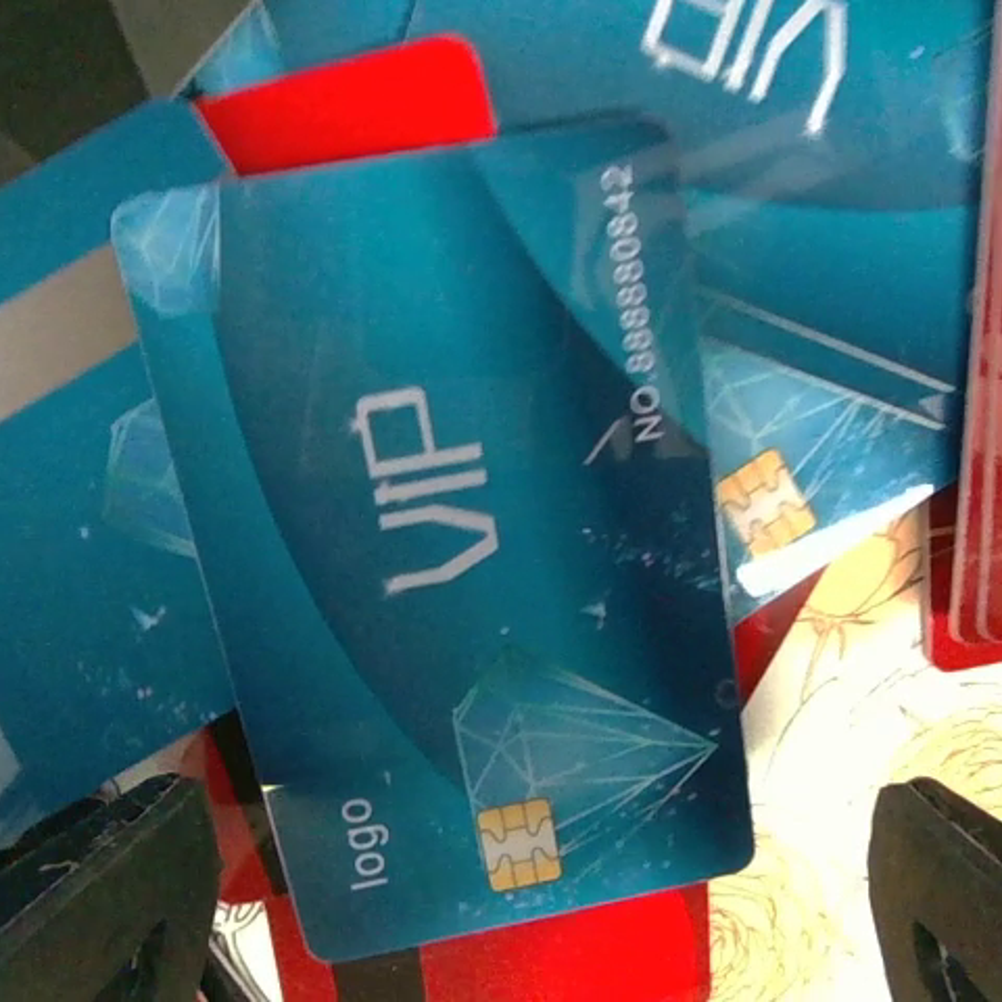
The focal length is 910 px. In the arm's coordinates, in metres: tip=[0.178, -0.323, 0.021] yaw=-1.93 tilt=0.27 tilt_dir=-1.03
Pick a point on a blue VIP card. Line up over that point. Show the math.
Blue VIP card: at (418, 314)
Where the gripper would land: (534, 784)
Gap right in the image ≈ -0.011 m
Gap up in the image ≈ 0.053 m
Image right, in the arm's axes = (cos(yaw), sin(yaw)) = (cos(-1.93), sin(-1.93)) = (-0.352, -0.936)
Image up, in the arm's axes = (-sin(yaw), cos(yaw)) = (0.936, -0.352)
Move = gap right · image right + gap up · image up = -0.011 · (-0.352, -0.936) + 0.053 · (0.936, -0.352) = (0.053, -0.008) m
Target = tip + move = (0.178, -0.323) + (0.053, -0.008) = (0.231, -0.331) m
Distance to move = √(0.053² + (-0.008)²) = 0.054 m
Lined up before moving (within 0.02 m)? 0.054 ≥ 0.02, so no
